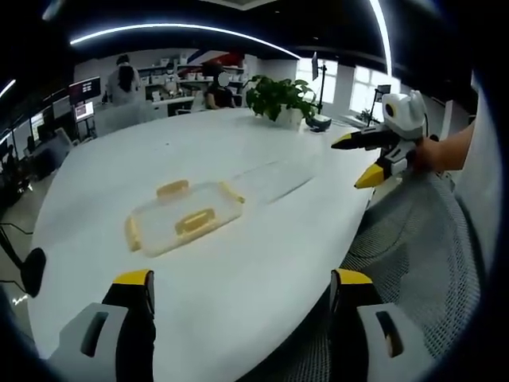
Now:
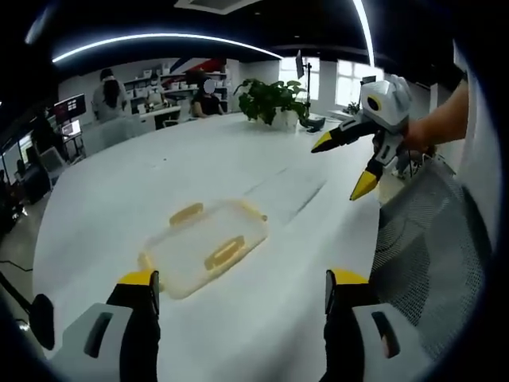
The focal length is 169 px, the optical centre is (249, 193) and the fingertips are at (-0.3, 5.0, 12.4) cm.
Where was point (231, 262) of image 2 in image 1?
[202, 231]
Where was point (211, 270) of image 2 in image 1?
[182, 235]
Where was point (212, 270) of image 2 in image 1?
[182, 235]
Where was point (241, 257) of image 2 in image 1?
[211, 229]
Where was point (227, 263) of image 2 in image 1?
[197, 231]
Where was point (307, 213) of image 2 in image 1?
[287, 202]
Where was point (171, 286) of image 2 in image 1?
[146, 246]
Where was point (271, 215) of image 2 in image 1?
[249, 198]
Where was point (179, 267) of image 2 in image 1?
[157, 232]
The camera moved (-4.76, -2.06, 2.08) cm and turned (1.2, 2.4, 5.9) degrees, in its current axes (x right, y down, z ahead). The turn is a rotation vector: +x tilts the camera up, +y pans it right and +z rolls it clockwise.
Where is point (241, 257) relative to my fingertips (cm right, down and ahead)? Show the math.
In image 1: (211, 229)
Lens distortion: small
Without the rotation = (211, 229) rotated by (-1.2, -2.4, -5.9) degrees = (207, 237)
Shift in x = 207 - 241 = -34 px
Pixels from centre = 207 - 249 = -42 px
Depth = (focal length * move right - pixels from centre * move ahead) / shift = (169 * (-4.76) - (-42) * 2.08) / (-34) = (-804.44 - (-87.36)) / (-34) = -717.08 / (-34) = 21.1 cm
Right of the camera ~ -1.1 cm
Down from the camera ~ 8.4 cm
From the fingertips = (right, down, depth) - fingertips = (-1.1, 8.4, 21.1) - (-0.3, 5.0, 12.4) = (-0.8, 3.4, 8.7) cm
Between the fingers? no
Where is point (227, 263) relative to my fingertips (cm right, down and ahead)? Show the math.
In image 1: (197, 231)
Lens distortion: small
Without the rotation = (197, 231) rotated by (-1.2, -2.4, -5.9) degrees = (193, 241)
Shift in x = 193 - 227 = -34 px
Pixels from centre = 193 - 249 = -56 px
Depth = (focal length * move right - pixels from centre * move ahead) / shift = (169 * (-4.76) - (-56) * 2.08) / (-34) = (-804.44 - (-116.48)) / (-34) = -687.96 / (-34) = 20.2 cm
Right of the camera ~ -2.9 cm
Down from the camera ~ 8.9 cm
From the fingertips = (right, down, depth) - fingertips = (-2.9, 8.9, 20.2) - (-0.3, 5.0, 12.4) = (-2.6, 3.9, 7.8) cm
Between the fingers? no
